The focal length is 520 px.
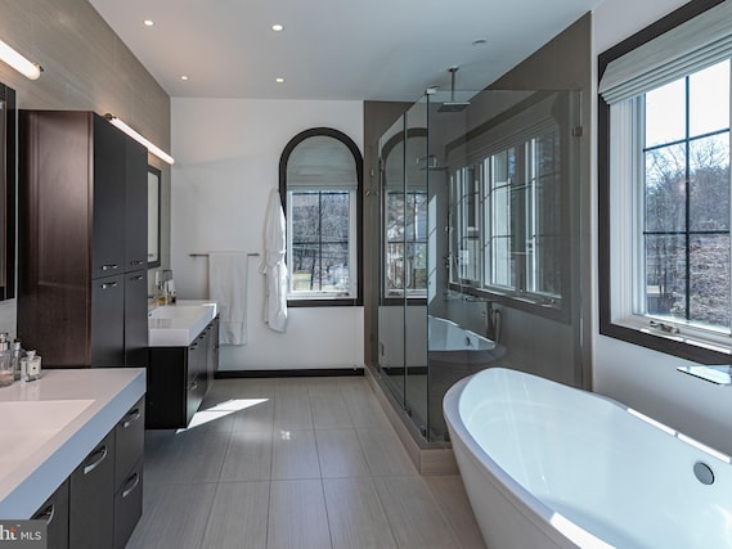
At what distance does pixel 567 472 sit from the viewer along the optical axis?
235 cm

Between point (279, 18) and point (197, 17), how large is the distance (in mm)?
495

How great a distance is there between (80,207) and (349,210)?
317cm

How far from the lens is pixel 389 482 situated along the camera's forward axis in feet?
9.42

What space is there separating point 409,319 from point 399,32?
6.40 ft

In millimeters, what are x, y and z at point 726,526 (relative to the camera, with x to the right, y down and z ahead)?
(1211, 848, 1732)

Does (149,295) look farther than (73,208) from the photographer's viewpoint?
Yes

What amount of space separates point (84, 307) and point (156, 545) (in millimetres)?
1078

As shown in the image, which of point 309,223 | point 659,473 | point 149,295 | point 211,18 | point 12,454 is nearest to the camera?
point 12,454

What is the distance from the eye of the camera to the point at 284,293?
4.98m

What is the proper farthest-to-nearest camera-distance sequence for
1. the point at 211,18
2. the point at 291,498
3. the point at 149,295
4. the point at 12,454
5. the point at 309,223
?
the point at 309,223, the point at 149,295, the point at 211,18, the point at 291,498, the point at 12,454

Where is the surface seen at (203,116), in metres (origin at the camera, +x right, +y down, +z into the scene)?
(-1.55, -1.51, 4.96)

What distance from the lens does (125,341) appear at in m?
2.67

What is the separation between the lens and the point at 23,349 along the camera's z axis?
2.27 metres

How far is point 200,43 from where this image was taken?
357cm

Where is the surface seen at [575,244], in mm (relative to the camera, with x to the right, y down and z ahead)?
(1270, -179, 3123)

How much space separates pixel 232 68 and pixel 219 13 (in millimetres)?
1016

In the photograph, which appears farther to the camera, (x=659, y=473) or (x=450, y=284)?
(x=450, y=284)

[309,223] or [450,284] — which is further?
[309,223]

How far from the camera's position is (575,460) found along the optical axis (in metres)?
2.35

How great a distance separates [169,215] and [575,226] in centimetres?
359

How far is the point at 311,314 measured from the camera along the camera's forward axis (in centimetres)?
514

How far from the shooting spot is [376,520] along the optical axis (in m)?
2.48
